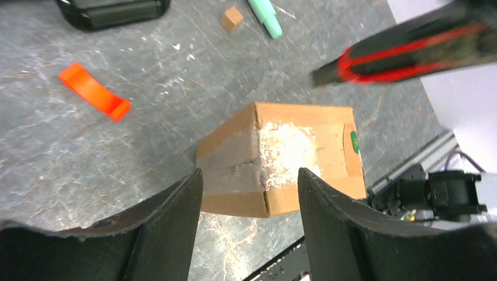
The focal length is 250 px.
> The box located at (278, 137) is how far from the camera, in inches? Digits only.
8.2
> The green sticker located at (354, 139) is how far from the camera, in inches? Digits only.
10.0
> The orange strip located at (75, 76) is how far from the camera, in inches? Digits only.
11.5
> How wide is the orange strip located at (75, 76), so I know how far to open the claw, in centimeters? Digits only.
2.6
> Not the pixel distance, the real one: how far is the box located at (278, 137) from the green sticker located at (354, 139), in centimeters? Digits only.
9.3
